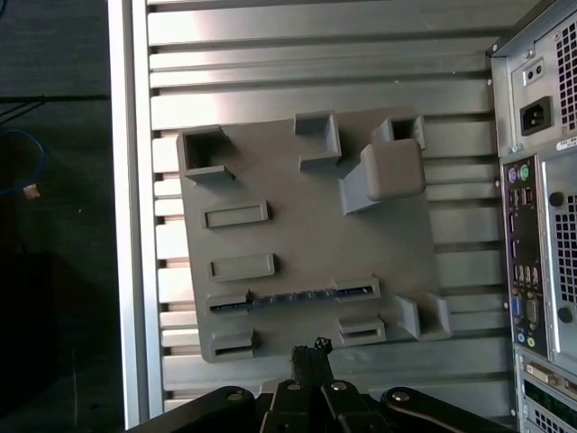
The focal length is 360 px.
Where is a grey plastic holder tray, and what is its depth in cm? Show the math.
Pixel: (309, 236)
Edges: (189, 247), (428, 219)
Apparent span = sqrt((428 - 189)**2 + (247 - 219)**2) = 241 px
Real span ~ 21.4 cm
Distance = focal length * real span / apparent span = 360 * 21.4 / 241 = 32.0 cm
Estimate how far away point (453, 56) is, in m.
0.33
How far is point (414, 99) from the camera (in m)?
0.33
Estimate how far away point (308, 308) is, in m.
0.32
